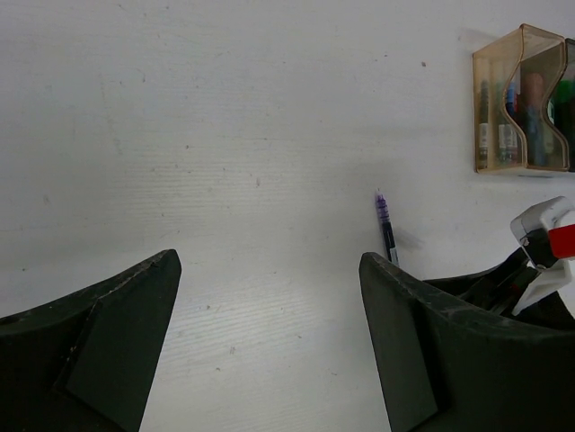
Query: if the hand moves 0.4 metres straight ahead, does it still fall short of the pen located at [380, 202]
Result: nope
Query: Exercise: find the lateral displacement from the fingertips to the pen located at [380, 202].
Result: 11.0 centimetres right
